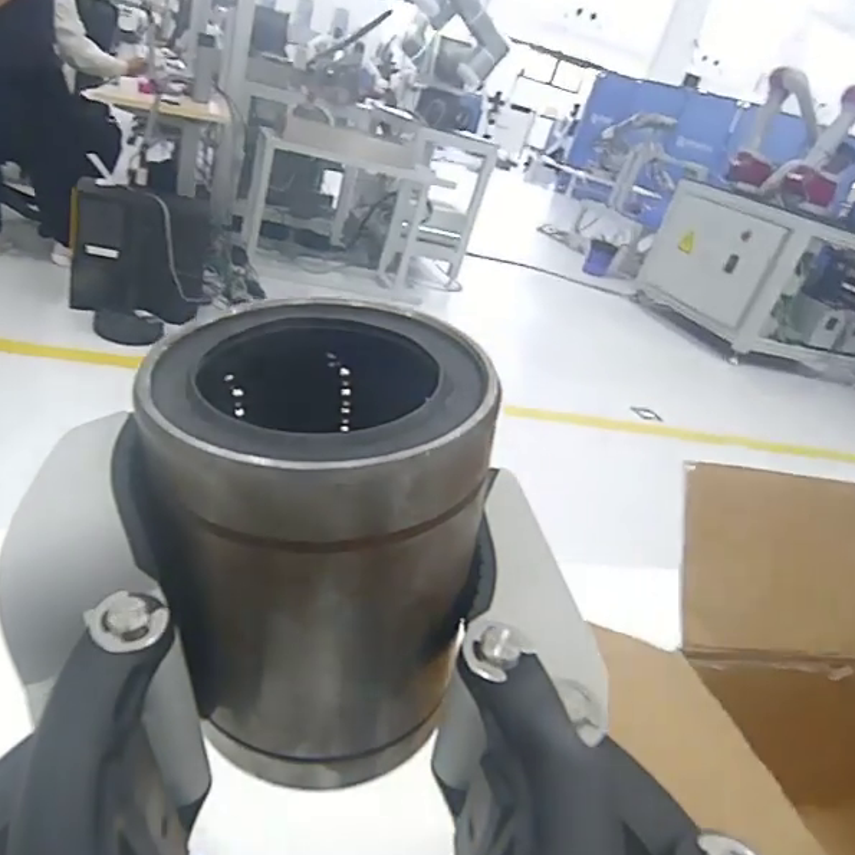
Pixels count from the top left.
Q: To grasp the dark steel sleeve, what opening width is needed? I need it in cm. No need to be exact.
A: Approx. 5 centimeters
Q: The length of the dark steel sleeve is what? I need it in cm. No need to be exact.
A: Approx. 8 centimeters
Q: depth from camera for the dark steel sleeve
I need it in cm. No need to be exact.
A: Approx. 9 centimeters
